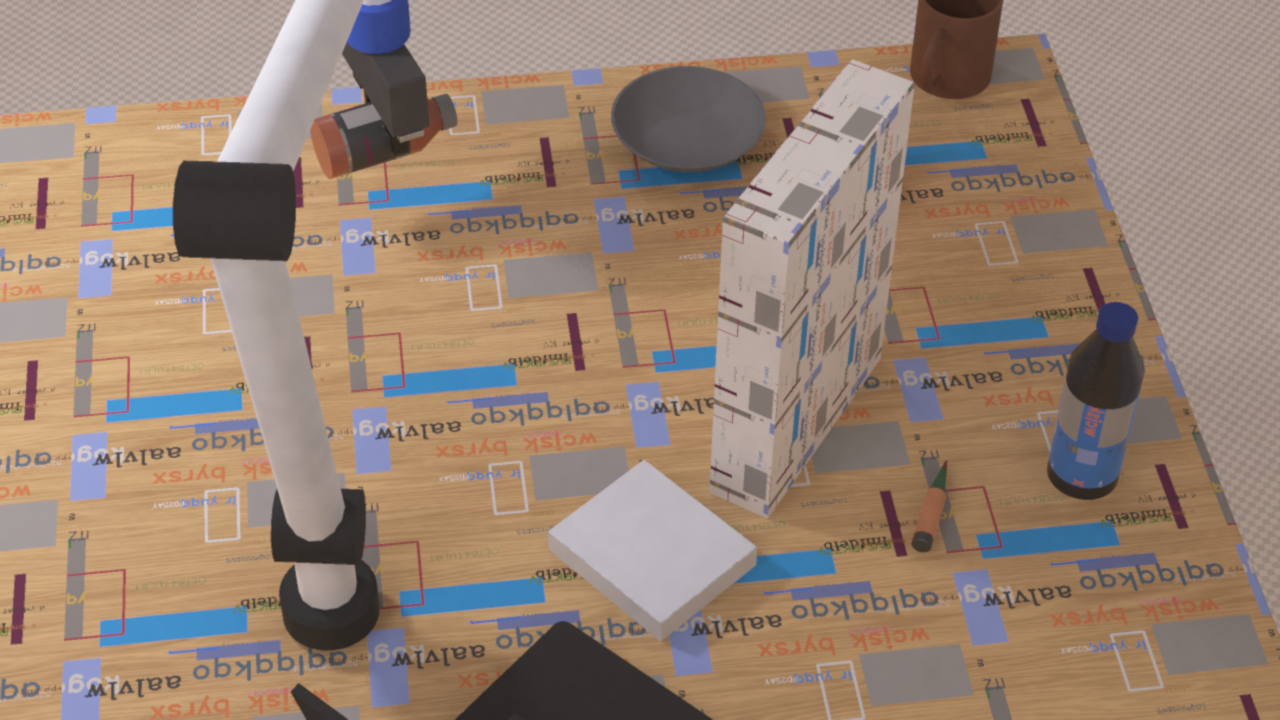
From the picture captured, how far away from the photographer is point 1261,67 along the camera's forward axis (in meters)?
3.37

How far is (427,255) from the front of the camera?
6.849 ft

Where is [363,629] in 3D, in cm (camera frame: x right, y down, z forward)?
(-21.0, 20.4, 179.1)

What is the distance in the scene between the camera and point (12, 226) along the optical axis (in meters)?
2.11

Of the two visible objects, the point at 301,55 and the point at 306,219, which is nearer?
the point at 301,55

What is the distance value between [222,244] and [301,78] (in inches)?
7.69

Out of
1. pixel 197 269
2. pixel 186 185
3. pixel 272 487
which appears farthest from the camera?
pixel 197 269

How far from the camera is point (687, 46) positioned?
3385 mm

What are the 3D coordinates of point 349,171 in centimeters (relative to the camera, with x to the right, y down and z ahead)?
(-24.7, -16.1, 201.2)

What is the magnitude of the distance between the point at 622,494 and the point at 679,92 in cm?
50.5

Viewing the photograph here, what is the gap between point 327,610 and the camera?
5.832 feet

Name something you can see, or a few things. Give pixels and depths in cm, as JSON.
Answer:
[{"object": "mug", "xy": [955, 46], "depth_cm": 219.2}, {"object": "box", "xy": [652, 549], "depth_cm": 183.4}]

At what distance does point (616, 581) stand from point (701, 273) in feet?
1.21

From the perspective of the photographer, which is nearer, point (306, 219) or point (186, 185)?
point (186, 185)

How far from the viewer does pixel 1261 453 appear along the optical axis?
9.418 feet

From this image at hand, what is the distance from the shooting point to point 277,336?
1467 mm

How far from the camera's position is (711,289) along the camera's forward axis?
2.06 metres

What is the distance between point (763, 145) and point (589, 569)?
53.5cm
